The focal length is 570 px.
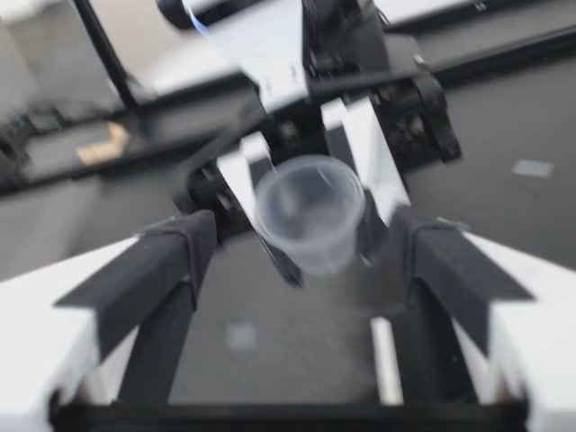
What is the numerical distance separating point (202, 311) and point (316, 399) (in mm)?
140

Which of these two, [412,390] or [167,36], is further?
[167,36]

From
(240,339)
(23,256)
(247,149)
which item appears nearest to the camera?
(247,149)

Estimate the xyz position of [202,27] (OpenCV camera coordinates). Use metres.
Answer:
(-0.047, -0.111, 0.322)

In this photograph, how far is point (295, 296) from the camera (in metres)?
0.45

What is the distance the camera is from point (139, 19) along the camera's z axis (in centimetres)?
87.2

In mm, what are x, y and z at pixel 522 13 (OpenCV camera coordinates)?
(303, -271, 731)

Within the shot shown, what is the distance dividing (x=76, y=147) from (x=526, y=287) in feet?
2.77

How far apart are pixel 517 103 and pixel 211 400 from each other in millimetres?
412

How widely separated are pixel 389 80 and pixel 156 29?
2.218 feet

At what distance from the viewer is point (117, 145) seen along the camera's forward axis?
2.615 feet

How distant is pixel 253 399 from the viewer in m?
0.38

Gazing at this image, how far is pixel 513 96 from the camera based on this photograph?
0.58 meters

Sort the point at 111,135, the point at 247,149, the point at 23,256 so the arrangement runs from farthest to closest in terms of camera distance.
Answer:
the point at 111,135 > the point at 23,256 > the point at 247,149

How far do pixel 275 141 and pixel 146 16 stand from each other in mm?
649

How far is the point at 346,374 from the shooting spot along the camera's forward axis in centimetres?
37.7

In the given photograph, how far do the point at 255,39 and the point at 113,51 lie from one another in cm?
60.8

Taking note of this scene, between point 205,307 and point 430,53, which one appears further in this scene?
point 430,53

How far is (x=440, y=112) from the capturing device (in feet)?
1.01

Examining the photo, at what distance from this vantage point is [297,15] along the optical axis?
0.32 metres

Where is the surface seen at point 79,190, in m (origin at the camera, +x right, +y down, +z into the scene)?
(-0.258, -0.043, 0.719)

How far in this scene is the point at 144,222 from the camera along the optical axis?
610 mm
